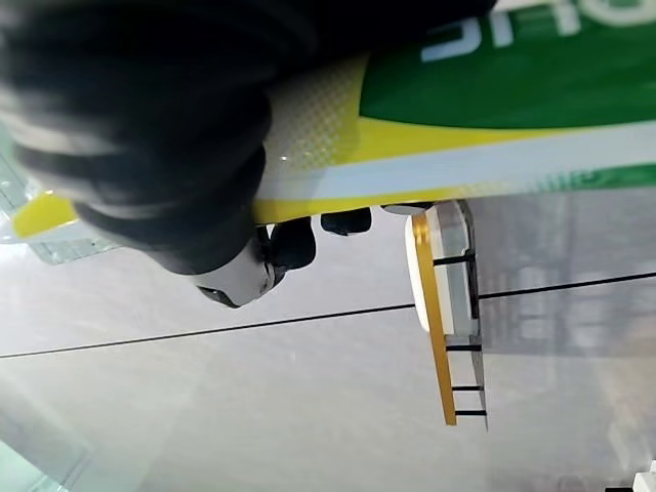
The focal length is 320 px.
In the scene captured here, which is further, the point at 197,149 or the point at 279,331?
the point at 279,331

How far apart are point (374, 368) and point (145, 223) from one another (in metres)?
0.523

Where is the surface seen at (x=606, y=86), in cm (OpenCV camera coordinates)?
(5.2, -3.1, 5.7)

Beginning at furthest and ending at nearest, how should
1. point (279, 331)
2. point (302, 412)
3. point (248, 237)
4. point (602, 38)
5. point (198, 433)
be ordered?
1. point (198, 433)
2. point (302, 412)
3. point (279, 331)
4. point (248, 237)
5. point (602, 38)

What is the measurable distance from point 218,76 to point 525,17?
65 mm

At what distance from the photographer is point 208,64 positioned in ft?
0.191

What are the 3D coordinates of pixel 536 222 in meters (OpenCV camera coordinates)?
(0.287, -0.049, 0.417)

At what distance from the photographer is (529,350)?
1.650ft

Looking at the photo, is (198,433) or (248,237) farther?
(198,433)

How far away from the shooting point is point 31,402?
33.89 inches

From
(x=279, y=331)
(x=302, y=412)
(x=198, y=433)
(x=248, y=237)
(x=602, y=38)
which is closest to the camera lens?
(x=602, y=38)

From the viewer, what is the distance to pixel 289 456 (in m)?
0.743

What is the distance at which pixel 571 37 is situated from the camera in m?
0.061

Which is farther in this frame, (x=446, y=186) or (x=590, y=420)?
(x=590, y=420)

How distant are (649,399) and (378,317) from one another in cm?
46.2

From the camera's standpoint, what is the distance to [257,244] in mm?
100

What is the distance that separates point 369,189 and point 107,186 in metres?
0.057

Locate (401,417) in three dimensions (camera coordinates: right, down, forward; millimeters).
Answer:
(161, 285, 593)

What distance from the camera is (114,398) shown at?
0.762 metres

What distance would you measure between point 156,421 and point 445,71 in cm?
91.9

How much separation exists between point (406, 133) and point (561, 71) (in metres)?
0.030

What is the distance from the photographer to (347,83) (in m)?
0.078

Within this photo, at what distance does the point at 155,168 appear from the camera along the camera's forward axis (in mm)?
62
